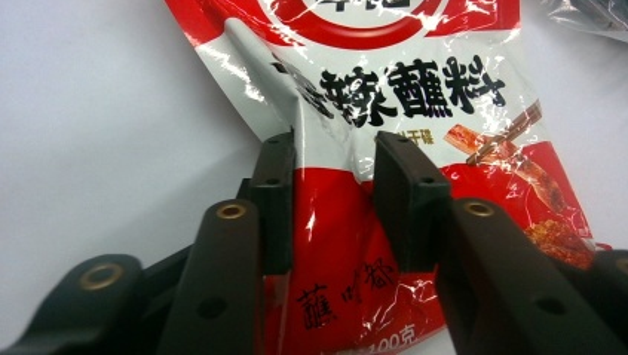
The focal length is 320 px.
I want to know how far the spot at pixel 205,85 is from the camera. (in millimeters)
120 mm or so.
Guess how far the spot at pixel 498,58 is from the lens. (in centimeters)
Its depth is about 14.6 cm.
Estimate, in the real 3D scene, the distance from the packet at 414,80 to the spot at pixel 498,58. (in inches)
Looks like 1.8 in.
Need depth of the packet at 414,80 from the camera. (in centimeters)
Around 13.3 cm.
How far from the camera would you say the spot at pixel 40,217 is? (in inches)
3.8 in or so.
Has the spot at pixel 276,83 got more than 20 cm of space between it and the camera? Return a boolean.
False
